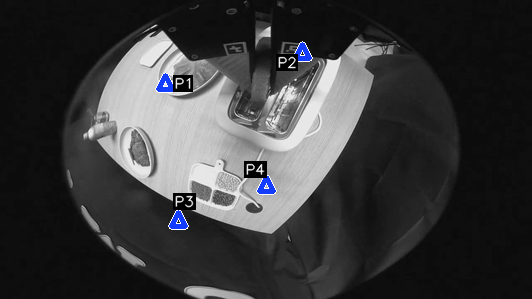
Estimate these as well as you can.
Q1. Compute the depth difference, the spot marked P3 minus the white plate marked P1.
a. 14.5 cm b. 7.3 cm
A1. a

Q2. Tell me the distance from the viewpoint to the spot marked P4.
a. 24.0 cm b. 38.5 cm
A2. b

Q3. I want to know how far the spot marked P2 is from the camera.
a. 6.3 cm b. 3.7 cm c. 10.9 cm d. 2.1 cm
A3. a

